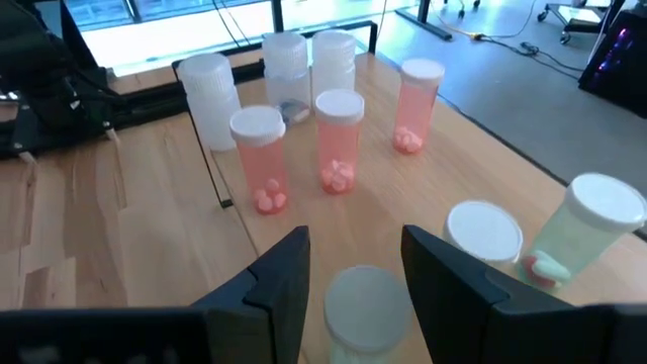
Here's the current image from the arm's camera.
Is the bottle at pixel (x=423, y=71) thinner than 1.5 in in width? Reply YES or NO. YES
Toward the bottle: must the white cap at pixel (x=257, y=125) shift left or right in the frame? right
Is the white cap at pixel (x=257, y=125) more than 2 in wide from edge to edge? Reply YES or NO. NO
